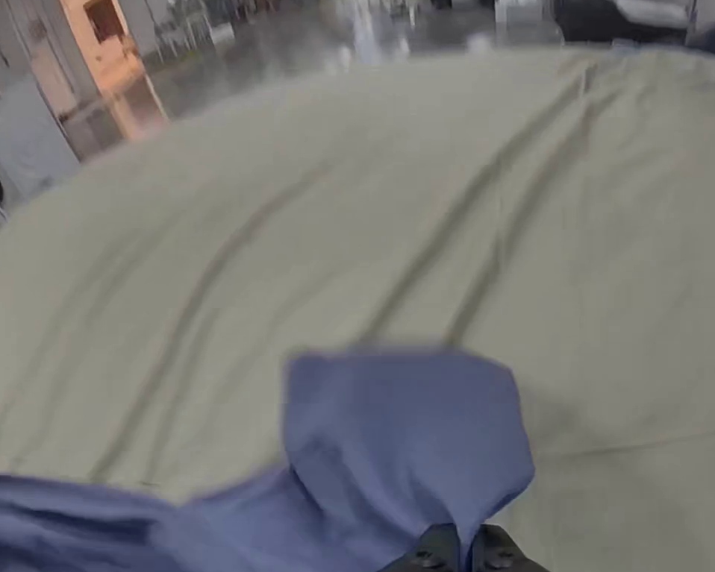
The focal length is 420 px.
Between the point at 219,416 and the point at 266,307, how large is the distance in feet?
0.329

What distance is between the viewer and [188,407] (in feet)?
1.008

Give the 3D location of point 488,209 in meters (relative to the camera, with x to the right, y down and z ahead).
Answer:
(0.114, -0.071, 0.366)

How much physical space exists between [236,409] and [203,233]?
25.5cm

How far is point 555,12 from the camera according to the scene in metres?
1.826

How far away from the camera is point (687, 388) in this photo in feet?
0.661

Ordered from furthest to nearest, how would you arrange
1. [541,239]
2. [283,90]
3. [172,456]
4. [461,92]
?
[283,90] > [461,92] > [541,239] > [172,456]

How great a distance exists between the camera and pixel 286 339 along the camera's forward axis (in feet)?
1.060

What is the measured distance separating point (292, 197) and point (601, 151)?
1.118 ft

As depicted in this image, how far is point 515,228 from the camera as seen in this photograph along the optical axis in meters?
0.339

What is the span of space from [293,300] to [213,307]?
83mm

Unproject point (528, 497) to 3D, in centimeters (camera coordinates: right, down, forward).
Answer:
(8.8, 11.3, 19.4)

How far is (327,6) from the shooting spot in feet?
16.345

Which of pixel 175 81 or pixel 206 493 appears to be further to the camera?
pixel 175 81

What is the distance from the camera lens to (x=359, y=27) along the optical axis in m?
3.420

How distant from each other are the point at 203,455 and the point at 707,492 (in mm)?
323

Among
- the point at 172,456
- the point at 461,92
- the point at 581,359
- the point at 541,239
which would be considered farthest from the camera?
the point at 461,92

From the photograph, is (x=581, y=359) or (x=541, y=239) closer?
(x=581, y=359)

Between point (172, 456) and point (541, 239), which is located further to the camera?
point (541, 239)

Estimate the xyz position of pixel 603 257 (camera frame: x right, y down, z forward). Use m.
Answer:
(0.189, -0.028, 0.293)

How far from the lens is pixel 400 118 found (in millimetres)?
552

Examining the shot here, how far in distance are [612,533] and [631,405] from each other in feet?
0.266

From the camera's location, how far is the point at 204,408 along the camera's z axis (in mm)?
302
